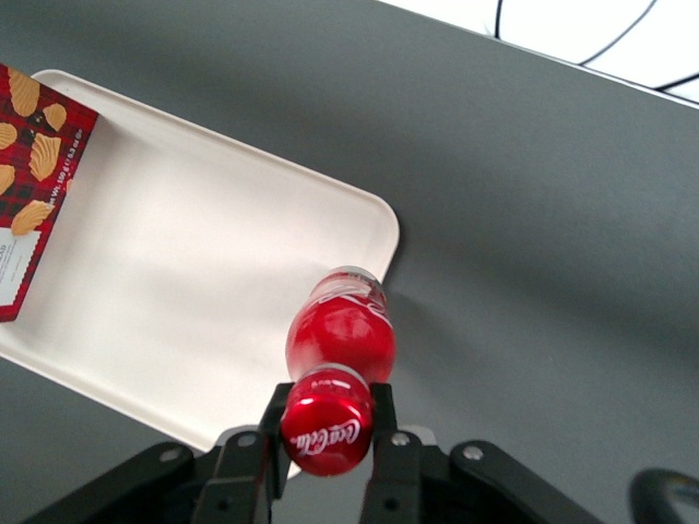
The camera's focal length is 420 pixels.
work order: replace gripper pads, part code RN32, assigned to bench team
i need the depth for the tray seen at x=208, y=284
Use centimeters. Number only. 37.5
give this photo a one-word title gripping
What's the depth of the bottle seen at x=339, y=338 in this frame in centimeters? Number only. 17.4
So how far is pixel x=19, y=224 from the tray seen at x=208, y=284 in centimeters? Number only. 16.2
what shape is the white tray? rectangle with rounded corners
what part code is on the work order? RN32
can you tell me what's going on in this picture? a black gripper is holding a small red coca-cola bottle over the edge of a white tray, with a red patterned box at the left on a grey surface.
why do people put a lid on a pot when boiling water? it traps the heat so the water boils faster.
